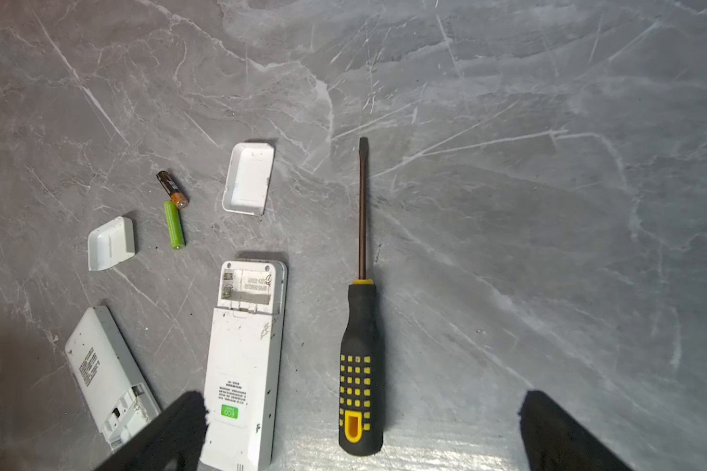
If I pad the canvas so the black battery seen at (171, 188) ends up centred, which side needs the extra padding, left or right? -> left
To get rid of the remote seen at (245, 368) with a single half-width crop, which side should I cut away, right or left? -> left
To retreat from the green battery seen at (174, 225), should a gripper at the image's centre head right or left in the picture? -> right
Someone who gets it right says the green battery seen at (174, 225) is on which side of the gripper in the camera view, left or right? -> left
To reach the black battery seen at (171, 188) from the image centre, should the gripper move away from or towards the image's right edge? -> away from
